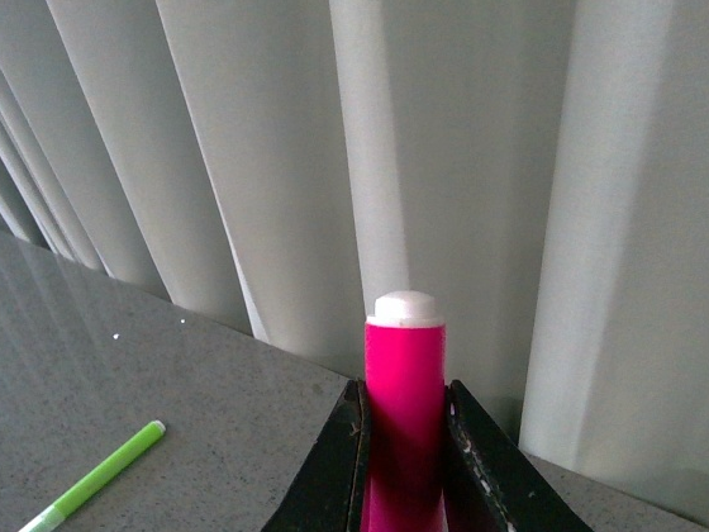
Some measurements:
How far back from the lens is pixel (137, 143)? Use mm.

Looks like 474 millimetres.

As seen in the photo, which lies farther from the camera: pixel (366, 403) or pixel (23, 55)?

The farther one is pixel (23, 55).

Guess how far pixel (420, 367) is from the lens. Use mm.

Depth: 87 millimetres.

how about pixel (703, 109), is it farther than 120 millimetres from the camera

yes

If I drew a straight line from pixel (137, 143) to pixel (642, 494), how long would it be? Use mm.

Somewhere around 514 millimetres.

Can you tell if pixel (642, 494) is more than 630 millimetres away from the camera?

no

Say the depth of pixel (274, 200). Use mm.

Depth: 451 millimetres.

